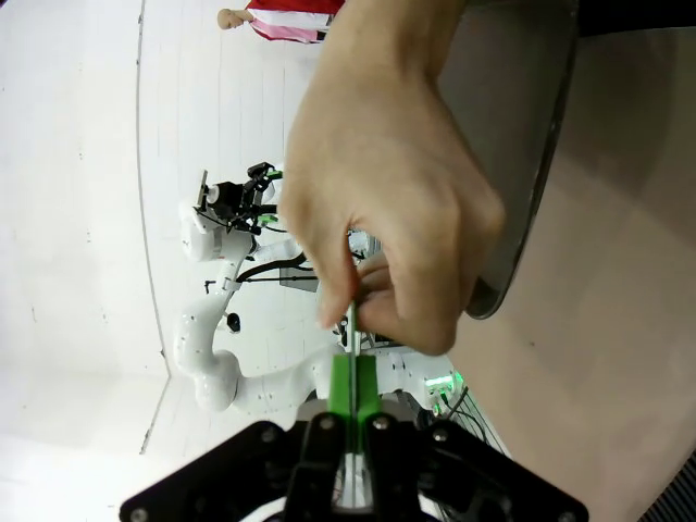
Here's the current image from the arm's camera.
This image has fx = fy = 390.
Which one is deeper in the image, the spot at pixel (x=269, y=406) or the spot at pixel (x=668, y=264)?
The spot at pixel (x=269, y=406)

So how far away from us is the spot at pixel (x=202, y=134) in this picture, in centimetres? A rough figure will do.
281 centimeters

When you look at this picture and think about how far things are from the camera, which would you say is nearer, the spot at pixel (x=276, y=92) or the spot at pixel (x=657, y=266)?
The spot at pixel (x=657, y=266)

